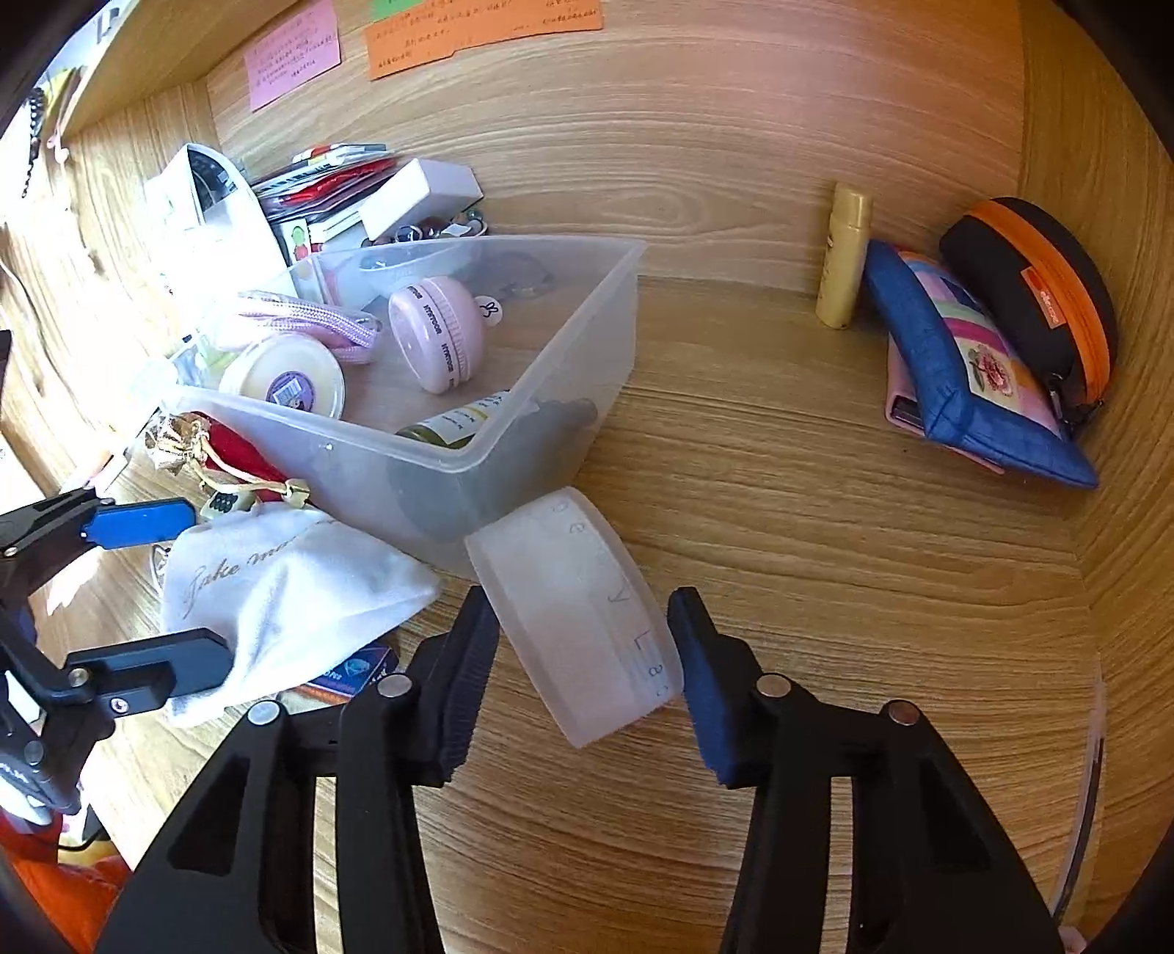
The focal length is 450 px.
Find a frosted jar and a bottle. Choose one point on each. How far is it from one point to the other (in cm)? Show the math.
Frosted jar: pixel (579, 616), depth ≈ 9.0 cm
Bottle: pixel (458, 425), depth ≈ 14.5 cm
Gap in the image plane ≈ 6.1 cm
Depth gap = 14.5 - 9.0 = 5.5 cm
Total distance = √(gap in the image plane² + depth gap²) = √(6.1² + 5.5²) = 8.2 cm
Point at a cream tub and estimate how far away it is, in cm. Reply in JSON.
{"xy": [287, 377], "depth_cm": 18.7}
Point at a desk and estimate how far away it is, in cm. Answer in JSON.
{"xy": [808, 514], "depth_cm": 17.0}
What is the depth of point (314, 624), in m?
0.118
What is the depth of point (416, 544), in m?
0.161
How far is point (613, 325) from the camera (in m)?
0.178
